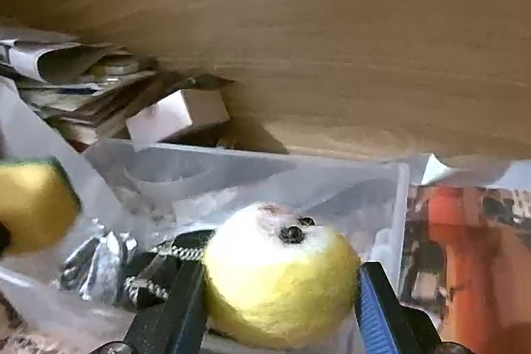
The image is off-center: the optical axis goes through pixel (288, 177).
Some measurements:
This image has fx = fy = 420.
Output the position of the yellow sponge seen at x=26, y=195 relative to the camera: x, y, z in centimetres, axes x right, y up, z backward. -10.1, -0.9, -14.6
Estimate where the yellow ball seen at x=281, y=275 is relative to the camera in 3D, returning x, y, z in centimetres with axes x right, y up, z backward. 0.0, -2.7, -10.6
